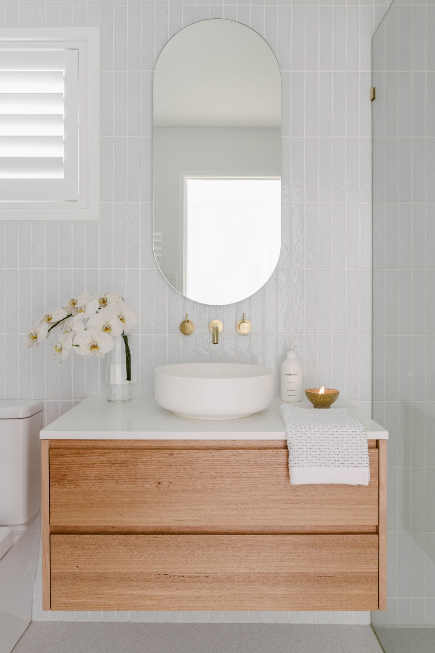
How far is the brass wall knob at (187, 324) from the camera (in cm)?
170.4
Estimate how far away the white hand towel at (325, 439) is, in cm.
121.7
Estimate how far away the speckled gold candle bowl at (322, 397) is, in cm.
144.1
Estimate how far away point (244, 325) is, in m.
1.696
